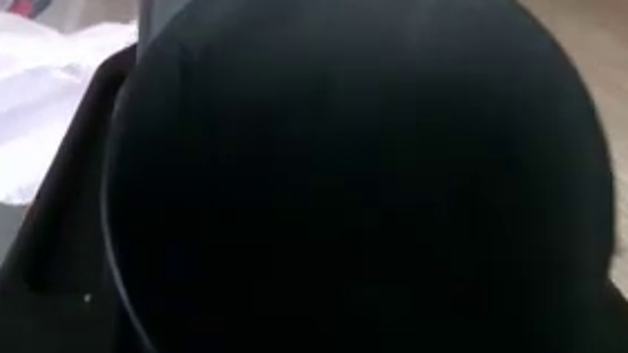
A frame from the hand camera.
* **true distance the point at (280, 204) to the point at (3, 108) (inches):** 12.6
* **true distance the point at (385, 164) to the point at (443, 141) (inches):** 0.2
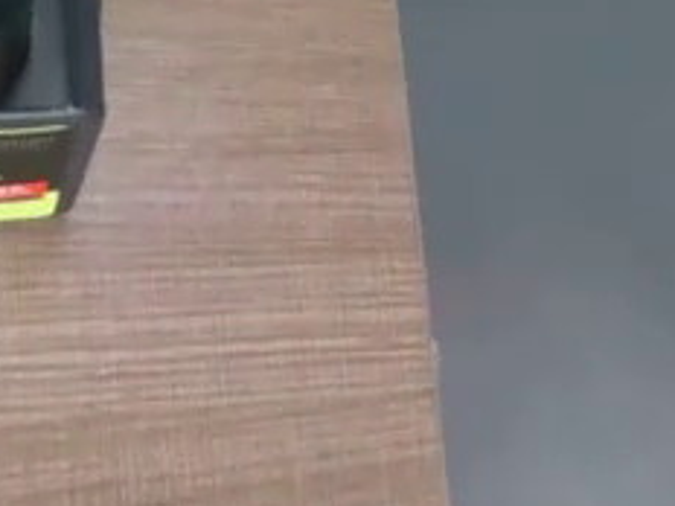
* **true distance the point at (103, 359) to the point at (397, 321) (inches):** 3.9
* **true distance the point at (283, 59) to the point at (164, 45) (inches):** 1.6
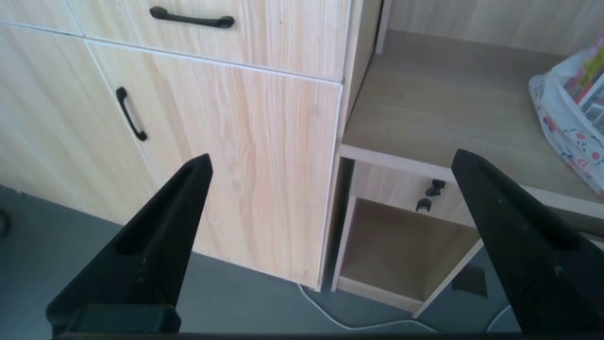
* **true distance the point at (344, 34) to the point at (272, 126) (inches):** 7.6
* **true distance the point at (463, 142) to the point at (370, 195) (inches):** 7.2
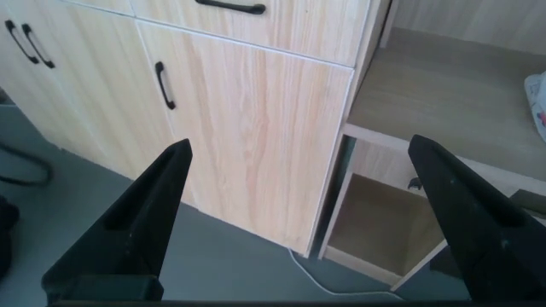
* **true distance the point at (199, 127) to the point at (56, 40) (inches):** 16.0
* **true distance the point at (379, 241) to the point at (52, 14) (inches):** 42.9
